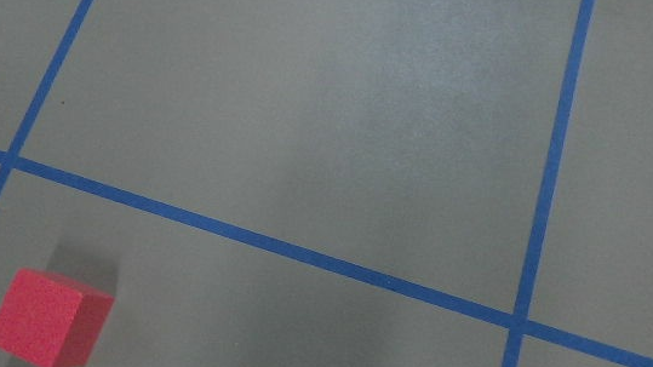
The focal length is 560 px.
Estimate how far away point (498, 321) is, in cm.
39.2
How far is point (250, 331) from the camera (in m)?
0.40
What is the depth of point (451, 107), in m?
0.43
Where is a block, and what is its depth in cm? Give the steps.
Location: (47, 322)
Endpoints: (4, 299), (94, 340)
Apparent span = sqrt((94 - 4)**2 + (340 - 299)**2) = 99 px
Real span ~ 6.7 cm
Distance from the camera = focal length * real span / apparent span = 560 * 6.7 / 99 = 37.9 cm
